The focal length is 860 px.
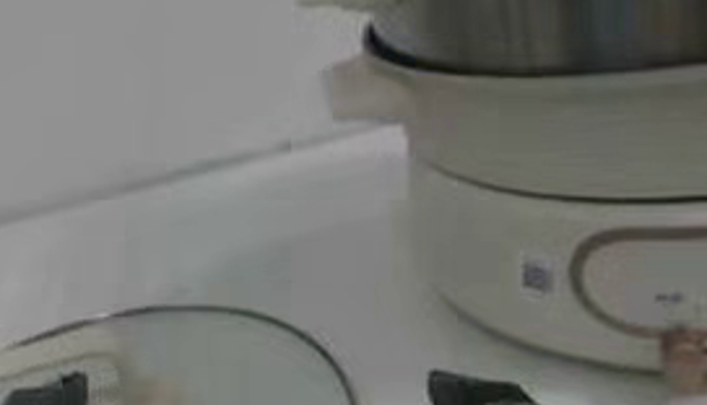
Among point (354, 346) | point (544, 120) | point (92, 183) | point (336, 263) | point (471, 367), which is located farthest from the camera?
point (92, 183)

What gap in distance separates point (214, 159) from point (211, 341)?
29.7cm

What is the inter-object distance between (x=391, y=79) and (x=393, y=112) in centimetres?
1.7

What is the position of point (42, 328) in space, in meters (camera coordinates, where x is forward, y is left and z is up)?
(0.548, 0.208, -0.084)

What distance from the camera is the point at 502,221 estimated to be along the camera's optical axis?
15.94 inches

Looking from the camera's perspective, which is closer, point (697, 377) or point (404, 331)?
point (697, 377)

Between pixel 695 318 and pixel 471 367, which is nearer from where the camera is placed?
pixel 695 318

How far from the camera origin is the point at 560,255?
0.388m

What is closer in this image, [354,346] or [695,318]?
[695,318]

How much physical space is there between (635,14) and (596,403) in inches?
6.71

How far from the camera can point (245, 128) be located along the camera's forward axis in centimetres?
75.8

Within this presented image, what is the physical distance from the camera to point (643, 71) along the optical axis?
0.332 m

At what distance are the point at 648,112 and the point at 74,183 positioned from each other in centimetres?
54.1

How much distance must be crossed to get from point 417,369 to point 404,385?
1.3 cm

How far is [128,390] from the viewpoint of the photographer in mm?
399

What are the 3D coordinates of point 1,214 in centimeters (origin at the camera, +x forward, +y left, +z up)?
(74.2, 32.2, -1.1)

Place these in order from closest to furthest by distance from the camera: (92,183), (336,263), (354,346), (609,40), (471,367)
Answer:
(609,40), (471,367), (354,346), (336,263), (92,183)

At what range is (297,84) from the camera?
0.753m

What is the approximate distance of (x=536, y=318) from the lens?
41.0 centimetres

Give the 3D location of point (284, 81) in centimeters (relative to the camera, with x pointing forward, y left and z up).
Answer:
(74.9, 6.3, 10.6)

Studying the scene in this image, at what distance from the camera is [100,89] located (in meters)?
0.720

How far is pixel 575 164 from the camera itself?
36.9 centimetres

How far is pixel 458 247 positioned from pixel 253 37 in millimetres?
363
